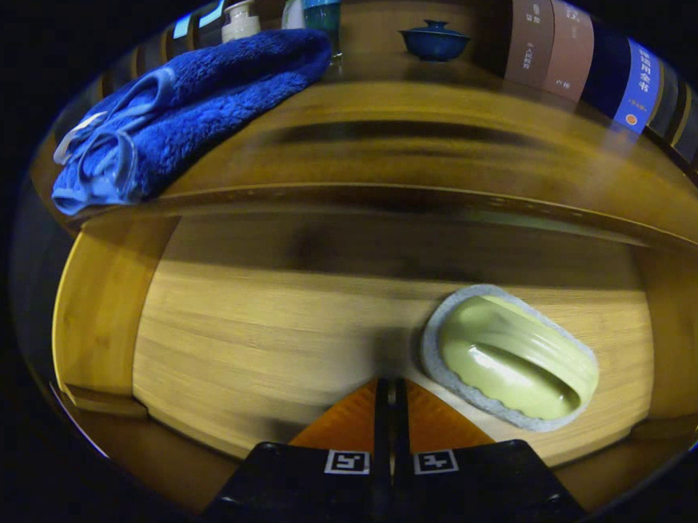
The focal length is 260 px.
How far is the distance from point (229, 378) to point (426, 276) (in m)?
0.165

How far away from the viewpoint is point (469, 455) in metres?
0.052

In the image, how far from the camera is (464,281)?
0.548 ft

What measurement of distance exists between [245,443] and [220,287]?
13.9 cm

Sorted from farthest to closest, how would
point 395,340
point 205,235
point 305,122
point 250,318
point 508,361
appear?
1. point 205,235
2. point 250,318
3. point 395,340
4. point 508,361
5. point 305,122

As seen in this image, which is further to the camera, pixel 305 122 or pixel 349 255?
pixel 349 255

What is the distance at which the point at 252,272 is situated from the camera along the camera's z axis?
7.86 inches

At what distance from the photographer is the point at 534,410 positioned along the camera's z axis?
101mm

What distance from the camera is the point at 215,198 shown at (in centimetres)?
7.7

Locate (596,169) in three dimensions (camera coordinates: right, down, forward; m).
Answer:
(0.096, -0.047, 0.063)

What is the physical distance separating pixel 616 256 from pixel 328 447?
0.282 meters

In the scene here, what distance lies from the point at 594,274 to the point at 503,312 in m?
0.117

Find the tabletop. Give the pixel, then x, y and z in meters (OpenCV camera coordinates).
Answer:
(436, 138), at (0.027, -0.049, 0.076)

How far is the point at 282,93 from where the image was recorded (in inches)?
4.39

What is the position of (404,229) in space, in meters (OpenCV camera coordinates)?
(0.042, -0.029, 0.197)

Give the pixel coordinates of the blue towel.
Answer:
(196, 106)

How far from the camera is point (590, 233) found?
58mm

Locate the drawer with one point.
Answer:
(293, 330)

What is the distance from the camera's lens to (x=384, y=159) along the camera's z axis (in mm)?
71

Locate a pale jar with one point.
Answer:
(240, 21)

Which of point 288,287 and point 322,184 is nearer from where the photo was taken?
point 322,184
